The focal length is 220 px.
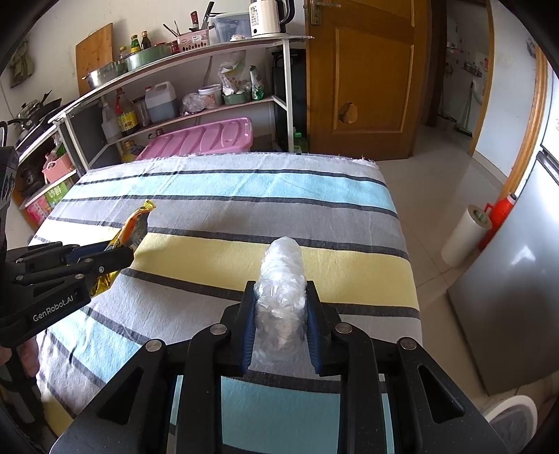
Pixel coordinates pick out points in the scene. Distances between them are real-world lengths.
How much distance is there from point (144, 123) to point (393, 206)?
1247 mm

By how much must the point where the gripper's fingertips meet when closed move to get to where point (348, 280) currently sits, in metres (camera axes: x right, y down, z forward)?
(0.049, -0.004, 0.014)

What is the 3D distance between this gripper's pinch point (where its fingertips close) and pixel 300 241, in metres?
0.055

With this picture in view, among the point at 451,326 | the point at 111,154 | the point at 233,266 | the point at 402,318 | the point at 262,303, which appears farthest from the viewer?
the point at 111,154

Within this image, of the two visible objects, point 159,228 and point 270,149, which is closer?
point 159,228

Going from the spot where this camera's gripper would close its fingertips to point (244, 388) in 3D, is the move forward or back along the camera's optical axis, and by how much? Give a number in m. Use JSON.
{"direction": "back", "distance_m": 0.031}

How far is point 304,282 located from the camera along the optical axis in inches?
4.19

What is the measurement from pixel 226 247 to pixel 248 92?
1.066 meters

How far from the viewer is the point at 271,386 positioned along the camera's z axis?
10.0 centimetres

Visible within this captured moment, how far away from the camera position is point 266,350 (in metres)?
0.094

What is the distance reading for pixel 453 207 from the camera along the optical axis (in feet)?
3.022

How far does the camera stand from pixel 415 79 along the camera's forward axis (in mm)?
816

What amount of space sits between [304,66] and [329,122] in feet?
1.080

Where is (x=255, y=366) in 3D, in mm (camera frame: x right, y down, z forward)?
(-13, 76, 108)

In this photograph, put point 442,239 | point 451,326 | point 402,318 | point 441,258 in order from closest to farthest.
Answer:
1. point 402,318
2. point 451,326
3. point 441,258
4. point 442,239

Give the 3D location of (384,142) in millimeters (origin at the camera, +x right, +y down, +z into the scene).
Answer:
(657, -572, 1124)

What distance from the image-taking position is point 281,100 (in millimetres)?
909

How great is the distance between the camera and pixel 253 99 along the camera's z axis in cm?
96.4

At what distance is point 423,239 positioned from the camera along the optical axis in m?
0.787

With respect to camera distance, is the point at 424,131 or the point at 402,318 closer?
the point at 402,318

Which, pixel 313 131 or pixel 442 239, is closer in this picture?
pixel 442 239

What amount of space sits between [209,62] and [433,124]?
8.406ft

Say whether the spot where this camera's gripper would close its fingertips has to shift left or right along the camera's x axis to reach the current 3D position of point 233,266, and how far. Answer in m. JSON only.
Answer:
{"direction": "left", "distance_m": 0.034}

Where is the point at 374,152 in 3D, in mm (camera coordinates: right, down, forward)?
(593, -505, 1162)

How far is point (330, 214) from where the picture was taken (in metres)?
0.189

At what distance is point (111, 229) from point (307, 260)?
0.220m

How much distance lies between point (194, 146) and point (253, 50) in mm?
680
